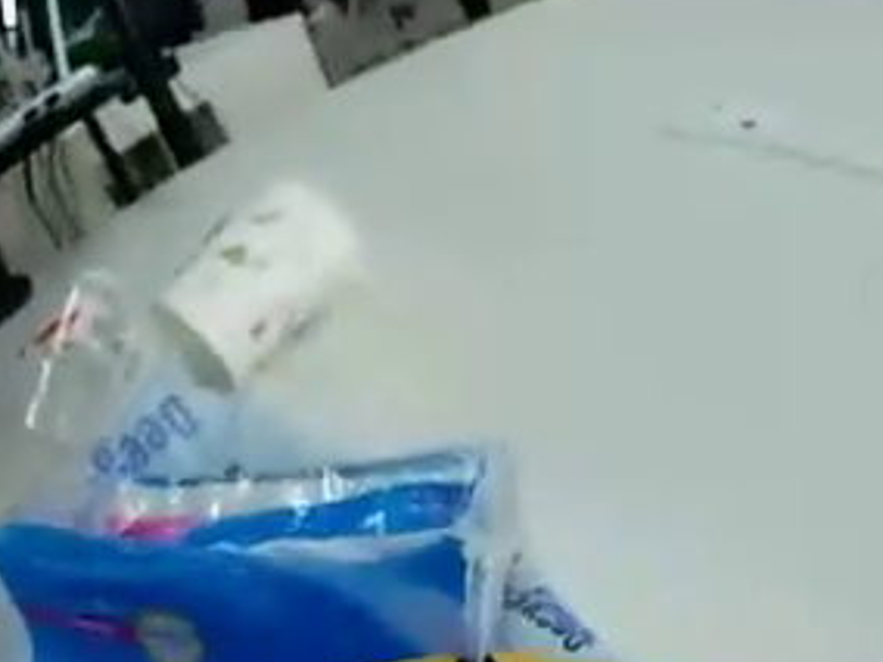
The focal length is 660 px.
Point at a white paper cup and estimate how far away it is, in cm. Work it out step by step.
Pixel: (275, 262)
Endpoints: (184, 356), (332, 208)
Size in the image = sqrt((332 - 184)**2 + (356 - 208)**2) = 209 px
True size ~ 9.0 cm
Depth = focal length * true size / size in the image = 660 * 9.0 / 209 = 28.4 cm
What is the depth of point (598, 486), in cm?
18.8
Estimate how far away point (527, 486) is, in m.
0.20
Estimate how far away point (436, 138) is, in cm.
46.2
